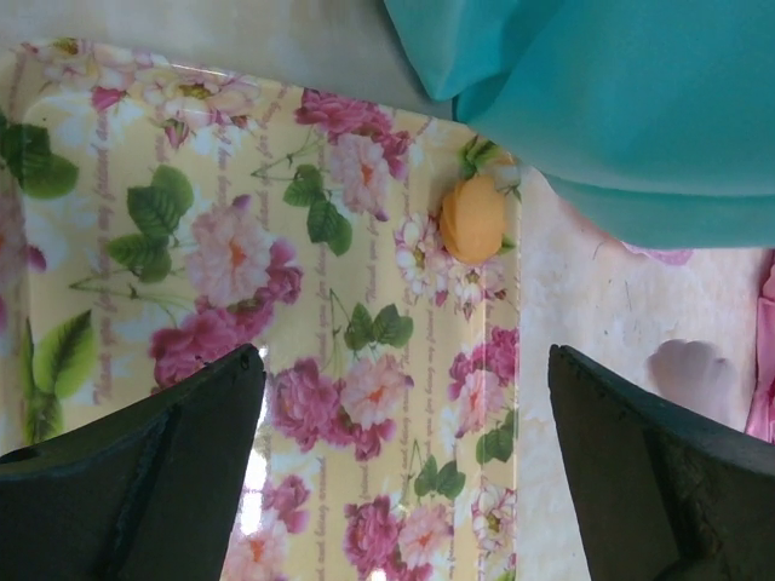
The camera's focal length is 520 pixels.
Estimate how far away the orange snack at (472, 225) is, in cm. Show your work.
Actual span ≈ 3.9 cm
Opposite edges: (472, 178), (472, 264)
Span in pixels = 264 - 178 = 86 px
Depth = focal length * actual span / span in pixels = 520 * 3.9 / 86 = 23.6 cm
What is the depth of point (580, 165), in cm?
17.9
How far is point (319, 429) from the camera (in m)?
0.205
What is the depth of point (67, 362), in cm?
15.0
